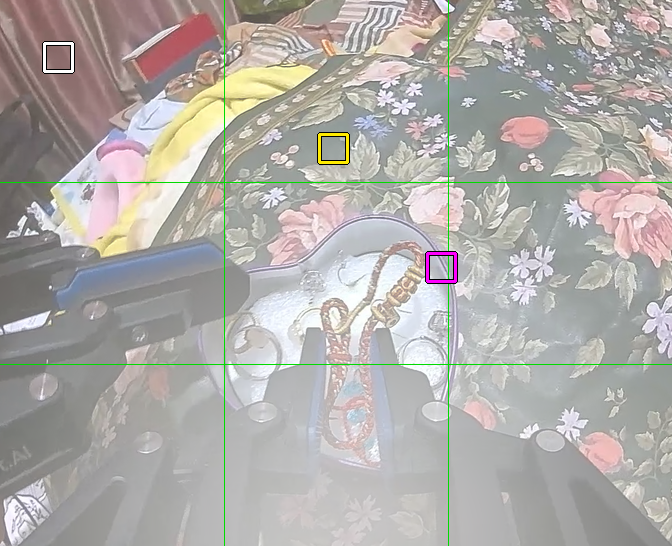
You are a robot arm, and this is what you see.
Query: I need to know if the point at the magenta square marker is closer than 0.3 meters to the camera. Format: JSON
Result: {"value": true}
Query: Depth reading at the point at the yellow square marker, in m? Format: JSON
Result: {"value_m": 0.221}
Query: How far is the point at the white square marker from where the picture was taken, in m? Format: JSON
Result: {"value_m": 0.998}
